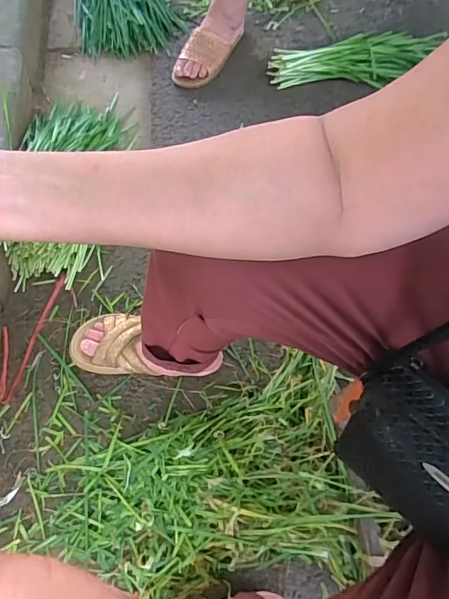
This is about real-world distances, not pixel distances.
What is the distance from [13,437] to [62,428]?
8.3 cm

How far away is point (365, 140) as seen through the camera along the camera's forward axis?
0.283 m

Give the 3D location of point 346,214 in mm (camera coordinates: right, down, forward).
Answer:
(69, -51, 303)

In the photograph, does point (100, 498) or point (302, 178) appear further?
point (100, 498)

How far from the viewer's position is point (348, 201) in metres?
0.297

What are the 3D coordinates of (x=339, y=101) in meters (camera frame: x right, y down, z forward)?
(0.221, -0.414, 1.037)

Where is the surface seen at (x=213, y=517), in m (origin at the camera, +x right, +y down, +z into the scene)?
(-0.024, 0.313, 0.647)

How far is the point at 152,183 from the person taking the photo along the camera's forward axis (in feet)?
0.897

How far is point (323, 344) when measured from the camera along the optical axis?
0.397 m

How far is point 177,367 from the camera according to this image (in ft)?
2.093

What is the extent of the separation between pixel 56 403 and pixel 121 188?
1.826 ft

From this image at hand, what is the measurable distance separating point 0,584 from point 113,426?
0.556m

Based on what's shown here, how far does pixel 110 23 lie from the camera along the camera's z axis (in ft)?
3.418

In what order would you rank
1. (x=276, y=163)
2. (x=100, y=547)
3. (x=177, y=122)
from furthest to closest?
(x=177, y=122)
(x=100, y=547)
(x=276, y=163)

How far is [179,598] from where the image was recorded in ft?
2.064

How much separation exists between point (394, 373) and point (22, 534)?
0.582m

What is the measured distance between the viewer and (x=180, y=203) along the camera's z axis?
0.277 meters

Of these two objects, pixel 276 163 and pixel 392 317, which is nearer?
pixel 276 163

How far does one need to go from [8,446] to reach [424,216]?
0.671 m

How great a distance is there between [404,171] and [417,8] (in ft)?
3.605

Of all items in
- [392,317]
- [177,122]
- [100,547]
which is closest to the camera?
[392,317]

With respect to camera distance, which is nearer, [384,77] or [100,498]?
[100,498]

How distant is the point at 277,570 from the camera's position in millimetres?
672
